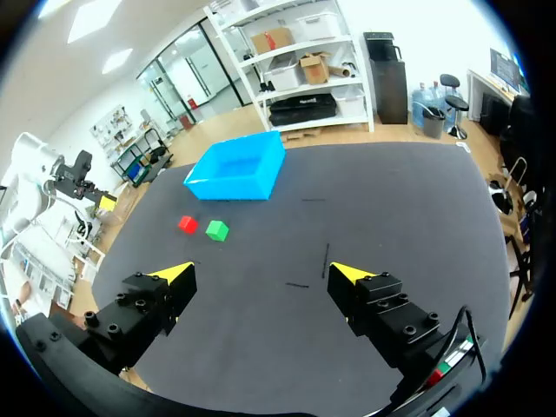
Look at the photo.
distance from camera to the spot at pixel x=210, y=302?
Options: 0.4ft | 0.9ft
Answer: 0.9ft
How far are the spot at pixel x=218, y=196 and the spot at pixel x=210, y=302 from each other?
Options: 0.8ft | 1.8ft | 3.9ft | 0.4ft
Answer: 0.8ft
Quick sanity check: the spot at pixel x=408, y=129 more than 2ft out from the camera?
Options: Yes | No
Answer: Yes
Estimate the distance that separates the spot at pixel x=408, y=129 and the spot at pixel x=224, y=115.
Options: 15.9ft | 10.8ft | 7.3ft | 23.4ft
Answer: 10.8ft
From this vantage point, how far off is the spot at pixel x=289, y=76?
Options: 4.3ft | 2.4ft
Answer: 4.3ft
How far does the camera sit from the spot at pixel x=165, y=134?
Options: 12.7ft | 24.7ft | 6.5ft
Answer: 12.7ft
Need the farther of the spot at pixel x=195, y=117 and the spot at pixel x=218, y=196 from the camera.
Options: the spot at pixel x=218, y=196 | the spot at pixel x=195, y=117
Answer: the spot at pixel x=195, y=117
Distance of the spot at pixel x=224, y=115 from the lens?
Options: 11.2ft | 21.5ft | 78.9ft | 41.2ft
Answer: 11.2ft
